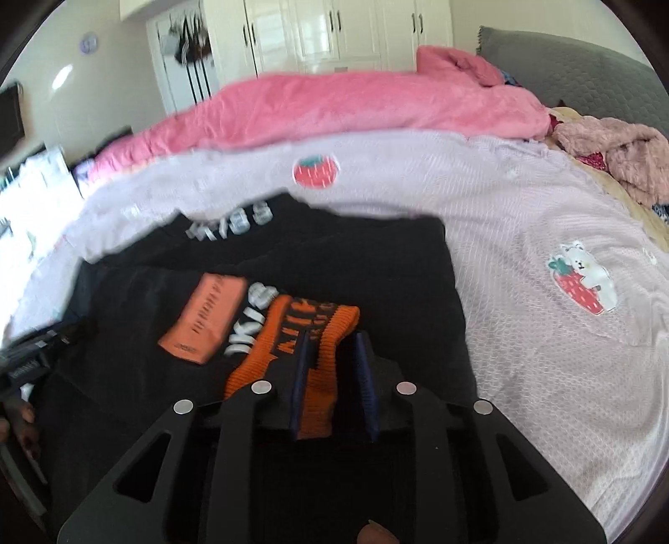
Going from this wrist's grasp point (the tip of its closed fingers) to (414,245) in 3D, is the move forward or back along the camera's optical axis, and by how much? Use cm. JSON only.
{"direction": "forward", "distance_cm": 4.7}

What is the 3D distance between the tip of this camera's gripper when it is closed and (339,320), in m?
0.01

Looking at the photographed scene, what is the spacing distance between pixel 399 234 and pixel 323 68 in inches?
102.01

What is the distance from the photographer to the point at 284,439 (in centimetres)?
6.3

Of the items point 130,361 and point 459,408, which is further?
point 130,361

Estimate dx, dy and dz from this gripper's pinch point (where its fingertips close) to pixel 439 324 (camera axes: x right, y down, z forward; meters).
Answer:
(0.060, -0.008, 0.006)

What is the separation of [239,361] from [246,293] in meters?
0.05

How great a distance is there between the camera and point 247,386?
0.252 ft

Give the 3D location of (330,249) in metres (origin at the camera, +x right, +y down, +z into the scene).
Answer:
(-0.002, -0.019, 0.187)

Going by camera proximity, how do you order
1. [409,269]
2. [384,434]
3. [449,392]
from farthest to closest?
[409,269], [449,392], [384,434]

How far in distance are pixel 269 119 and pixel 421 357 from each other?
440mm

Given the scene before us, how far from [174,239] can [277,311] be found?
6.70 inches

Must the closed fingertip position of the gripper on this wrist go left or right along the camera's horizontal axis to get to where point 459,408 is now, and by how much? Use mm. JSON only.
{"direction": "right", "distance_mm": 39}

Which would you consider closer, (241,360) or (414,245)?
(241,360)

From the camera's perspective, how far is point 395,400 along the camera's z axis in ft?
0.24

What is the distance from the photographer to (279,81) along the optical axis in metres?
0.40

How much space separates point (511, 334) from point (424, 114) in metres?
0.38

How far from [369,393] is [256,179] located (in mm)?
312

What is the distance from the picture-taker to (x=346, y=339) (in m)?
0.13

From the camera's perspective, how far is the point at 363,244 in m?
0.18

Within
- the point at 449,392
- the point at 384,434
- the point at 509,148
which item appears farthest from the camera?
the point at 509,148

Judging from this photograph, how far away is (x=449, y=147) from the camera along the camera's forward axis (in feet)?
1.10

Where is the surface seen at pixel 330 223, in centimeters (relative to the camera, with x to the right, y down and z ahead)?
(-0.2, -4.5, 22.0)

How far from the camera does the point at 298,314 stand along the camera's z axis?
0.14 meters

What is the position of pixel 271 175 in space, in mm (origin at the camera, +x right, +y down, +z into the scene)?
(-81, -131, 317)

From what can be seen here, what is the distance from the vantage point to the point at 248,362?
127 millimetres

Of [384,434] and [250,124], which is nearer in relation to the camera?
[384,434]
